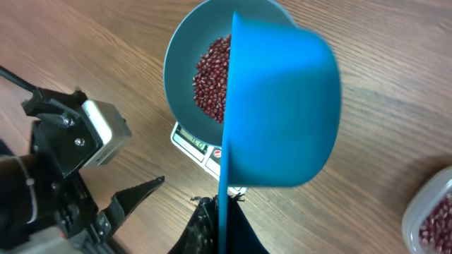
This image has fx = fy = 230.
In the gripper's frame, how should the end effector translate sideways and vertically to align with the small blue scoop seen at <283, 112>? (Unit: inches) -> right 1.0; up 1.4
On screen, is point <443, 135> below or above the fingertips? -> above
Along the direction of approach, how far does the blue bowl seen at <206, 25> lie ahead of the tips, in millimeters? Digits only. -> 240
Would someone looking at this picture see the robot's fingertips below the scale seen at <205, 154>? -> yes
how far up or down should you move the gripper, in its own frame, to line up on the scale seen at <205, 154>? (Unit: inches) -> down 4.7
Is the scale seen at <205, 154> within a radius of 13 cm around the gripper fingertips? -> no
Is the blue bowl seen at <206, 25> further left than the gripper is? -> yes
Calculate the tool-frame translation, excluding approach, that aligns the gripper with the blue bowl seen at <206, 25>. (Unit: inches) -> left 0.9; up 2.7
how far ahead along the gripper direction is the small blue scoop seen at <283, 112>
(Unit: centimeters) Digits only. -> 2.1
